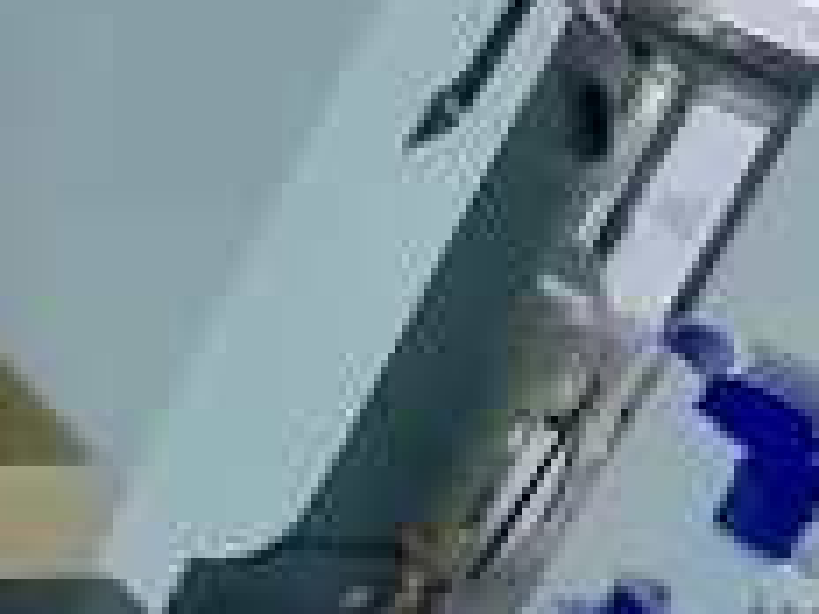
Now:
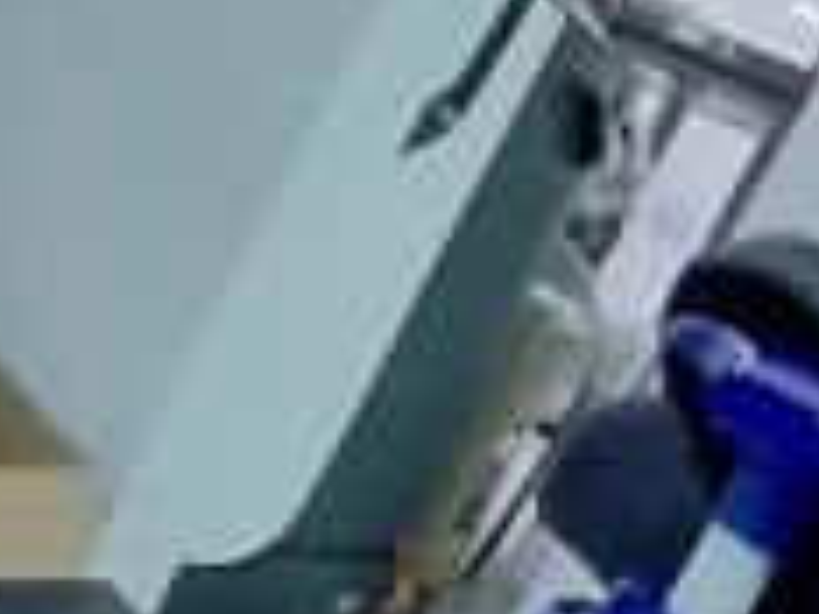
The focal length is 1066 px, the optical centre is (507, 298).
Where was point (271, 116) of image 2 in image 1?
[277, 112]
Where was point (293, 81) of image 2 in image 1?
[298, 77]
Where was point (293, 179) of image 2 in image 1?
[298, 175]
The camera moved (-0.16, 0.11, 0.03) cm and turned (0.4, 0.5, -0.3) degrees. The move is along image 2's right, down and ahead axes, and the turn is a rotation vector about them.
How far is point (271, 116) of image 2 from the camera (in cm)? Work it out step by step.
Same point in image 1: (277, 112)
Lens distortion: small
Corrected for the turn = (277, 112) rotated by (-0.4, -0.5, 0.3) degrees = (268, 118)
Disparity in x = 268 − 271 = -3 px, too small to triangulate
Estimated depth ≈ 69.3 cm
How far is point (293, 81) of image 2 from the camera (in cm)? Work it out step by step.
Same point in image 1: (298, 77)
Lens distortion: small
Corrected for the turn = (298, 77) rotated by (-0.4, -0.5, 0.3) degrees = (290, 83)
Disparity in x = 290 − 293 = -3 px, too small to triangulate
Estimated depth ≈ 69.2 cm
